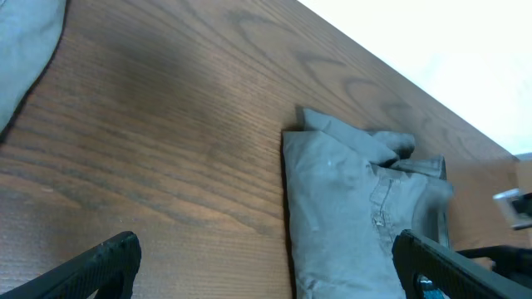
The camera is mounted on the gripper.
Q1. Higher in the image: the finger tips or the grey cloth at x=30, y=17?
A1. The grey cloth at x=30, y=17.

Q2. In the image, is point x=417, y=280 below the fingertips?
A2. Yes.

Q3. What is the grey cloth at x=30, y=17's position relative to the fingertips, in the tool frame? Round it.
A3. 18 cm to the left, 7 cm up and 15 cm forward.

